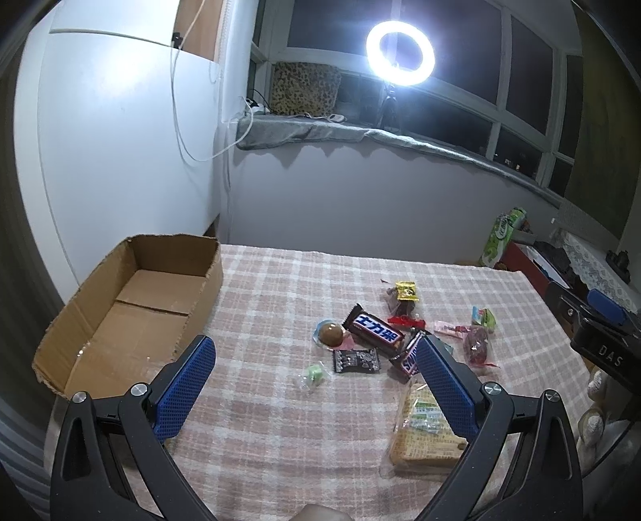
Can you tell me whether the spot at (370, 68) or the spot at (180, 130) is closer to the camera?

the spot at (180, 130)

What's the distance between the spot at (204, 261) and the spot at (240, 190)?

52.3cm

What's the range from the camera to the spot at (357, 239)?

87.3cm

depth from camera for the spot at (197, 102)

46.1cm

